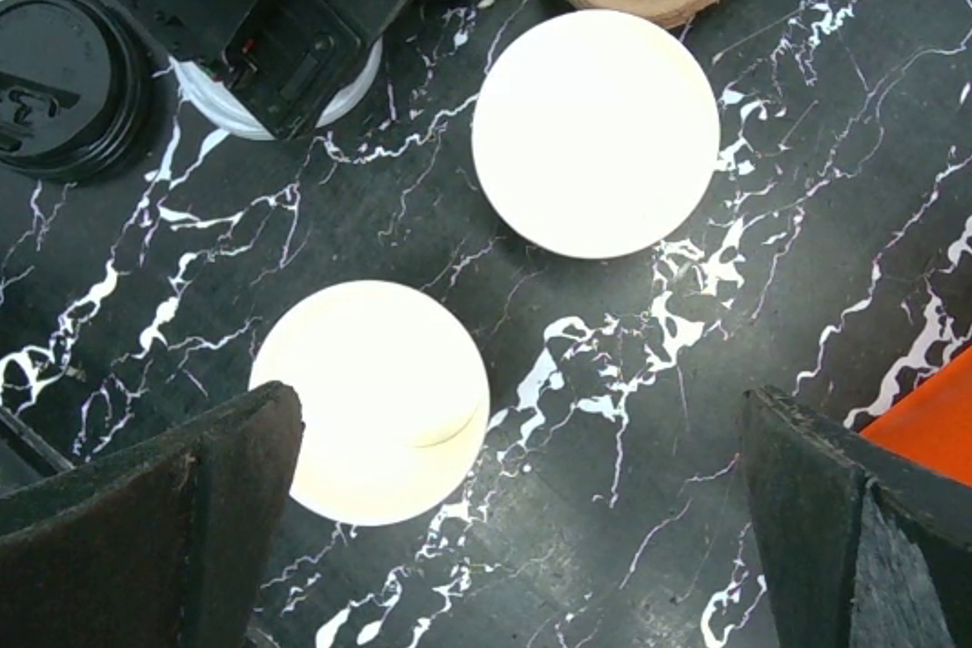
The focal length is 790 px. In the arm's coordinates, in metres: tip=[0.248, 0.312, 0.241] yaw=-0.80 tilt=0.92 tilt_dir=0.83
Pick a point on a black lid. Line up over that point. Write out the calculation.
Black lid: at (62, 79)
Spot straight below the gripper: (569, 366)
Offset right in the picture ≈ -0.233 m
Offset up in the picture ≈ 0.134 m
Picture right, in the arm's axes = (cos(yaw), sin(yaw)) = (cos(-0.80), sin(-0.80)) = (0.697, -0.717)
Picture up, in the arm's axes = (-sin(yaw), cos(yaw)) = (0.717, 0.697)
Move = offset right × picture right + offset up × picture up = -0.233 × (0.697, -0.717) + 0.134 × (0.717, 0.697) = (-0.066, 0.260) m
Goal = tip + move = (0.248, 0.312) + (-0.066, 0.260) = (0.182, 0.572) m
Distance to move = √((-0.066)² + 0.260²) = 0.268 m
Lined up before moving (within 0.02 m)? 0.268 ≥ 0.02, so no
